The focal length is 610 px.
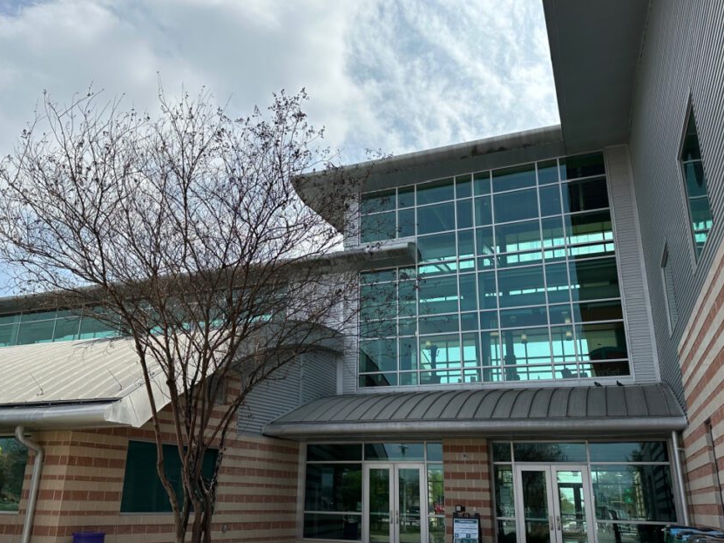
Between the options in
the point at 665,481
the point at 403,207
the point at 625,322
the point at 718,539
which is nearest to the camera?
the point at 718,539

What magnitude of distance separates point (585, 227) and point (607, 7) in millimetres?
7670

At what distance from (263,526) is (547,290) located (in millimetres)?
11159

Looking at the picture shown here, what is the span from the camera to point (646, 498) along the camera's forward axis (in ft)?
49.7

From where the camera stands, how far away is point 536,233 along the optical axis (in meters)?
20.2

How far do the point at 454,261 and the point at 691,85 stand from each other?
11.8 metres

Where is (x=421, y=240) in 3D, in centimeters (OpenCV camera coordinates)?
(208, -110, 2151)

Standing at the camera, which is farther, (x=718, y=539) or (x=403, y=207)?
(x=403, y=207)

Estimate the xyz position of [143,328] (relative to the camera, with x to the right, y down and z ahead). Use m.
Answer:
(-2.52, 0.65, 6.90)

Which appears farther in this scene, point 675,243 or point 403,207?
point 403,207

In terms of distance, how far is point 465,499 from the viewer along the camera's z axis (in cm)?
1616

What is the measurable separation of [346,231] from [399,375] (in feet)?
41.7

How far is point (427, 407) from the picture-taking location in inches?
662

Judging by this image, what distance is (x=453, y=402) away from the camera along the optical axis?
17.0 metres

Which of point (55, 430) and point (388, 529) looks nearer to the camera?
point (55, 430)

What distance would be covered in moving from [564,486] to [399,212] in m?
10.8

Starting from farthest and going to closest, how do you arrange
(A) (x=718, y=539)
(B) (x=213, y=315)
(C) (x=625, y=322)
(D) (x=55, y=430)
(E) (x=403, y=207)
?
(E) (x=403, y=207) → (C) (x=625, y=322) → (D) (x=55, y=430) → (B) (x=213, y=315) → (A) (x=718, y=539)

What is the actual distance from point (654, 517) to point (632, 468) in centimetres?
120

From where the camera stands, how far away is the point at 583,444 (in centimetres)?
1592

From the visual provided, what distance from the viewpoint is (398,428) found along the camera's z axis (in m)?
16.1

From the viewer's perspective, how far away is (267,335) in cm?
896

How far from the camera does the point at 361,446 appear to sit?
18200 millimetres

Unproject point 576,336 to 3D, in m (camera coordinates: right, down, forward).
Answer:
(6.51, 2.00, 18.60)
